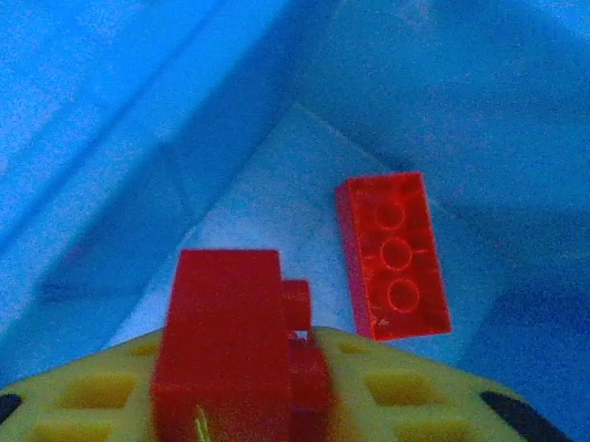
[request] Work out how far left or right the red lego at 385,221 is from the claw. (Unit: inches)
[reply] Right 2.2 inches
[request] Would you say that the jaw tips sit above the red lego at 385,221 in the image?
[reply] No
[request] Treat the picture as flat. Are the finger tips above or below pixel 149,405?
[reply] Above
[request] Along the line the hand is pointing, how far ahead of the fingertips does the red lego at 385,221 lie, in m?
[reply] 0.082 metres
